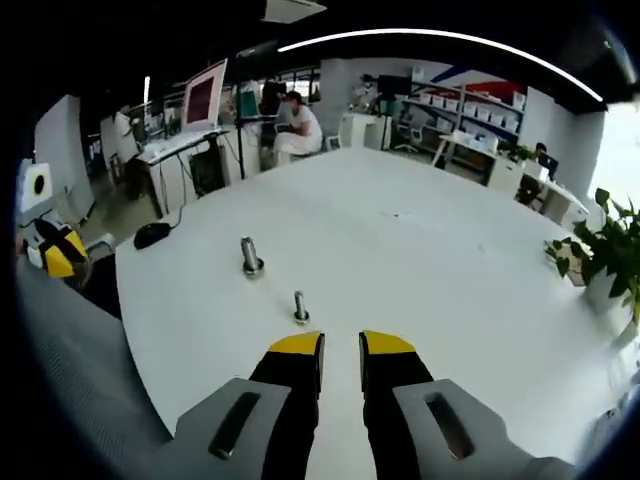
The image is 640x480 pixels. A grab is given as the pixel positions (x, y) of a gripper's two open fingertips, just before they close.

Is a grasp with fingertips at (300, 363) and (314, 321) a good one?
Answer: No

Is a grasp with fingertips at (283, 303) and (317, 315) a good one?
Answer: Yes

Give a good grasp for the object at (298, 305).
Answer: [[292, 327], [308, 292]]

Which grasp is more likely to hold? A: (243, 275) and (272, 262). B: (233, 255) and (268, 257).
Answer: B

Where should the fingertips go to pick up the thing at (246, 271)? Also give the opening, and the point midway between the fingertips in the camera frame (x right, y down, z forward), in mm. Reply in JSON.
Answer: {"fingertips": [[237, 260], [263, 253]], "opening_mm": 41, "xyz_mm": [-127, 29, 300]}

